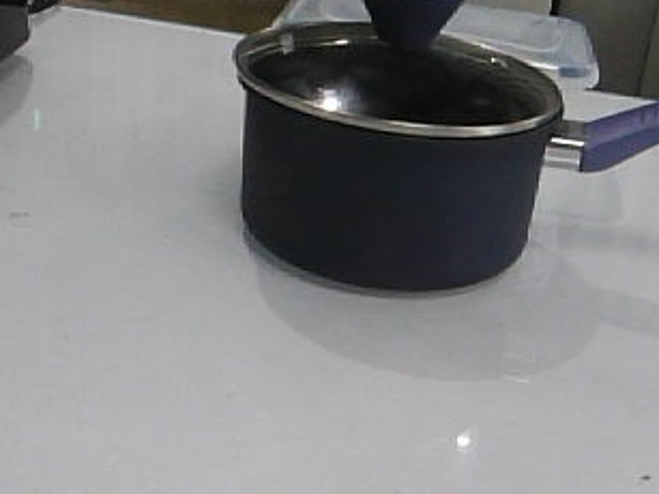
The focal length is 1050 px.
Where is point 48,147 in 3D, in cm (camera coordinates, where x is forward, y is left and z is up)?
(65.7, 16.9, 6.0)

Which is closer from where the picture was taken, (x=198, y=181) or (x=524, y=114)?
(x=524, y=114)

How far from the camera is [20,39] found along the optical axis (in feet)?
2.55

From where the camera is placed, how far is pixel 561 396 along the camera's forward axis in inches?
18.31

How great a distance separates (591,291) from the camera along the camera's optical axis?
559 mm

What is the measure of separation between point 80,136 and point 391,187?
25.6 centimetres

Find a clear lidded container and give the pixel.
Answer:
(514, 28)

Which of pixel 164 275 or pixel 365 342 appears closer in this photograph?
pixel 365 342

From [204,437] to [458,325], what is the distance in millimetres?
153

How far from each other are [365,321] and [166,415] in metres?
0.12

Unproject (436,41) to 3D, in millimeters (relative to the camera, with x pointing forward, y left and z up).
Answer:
(570, -58, 109)

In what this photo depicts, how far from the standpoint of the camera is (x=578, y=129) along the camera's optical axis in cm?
56.1

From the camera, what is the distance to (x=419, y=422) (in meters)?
0.43

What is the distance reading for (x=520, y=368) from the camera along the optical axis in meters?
0.48

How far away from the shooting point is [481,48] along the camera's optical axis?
588 millimetres

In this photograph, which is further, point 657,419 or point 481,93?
point 481,93

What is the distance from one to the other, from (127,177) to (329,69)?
0.16 meters

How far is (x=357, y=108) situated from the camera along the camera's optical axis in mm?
507
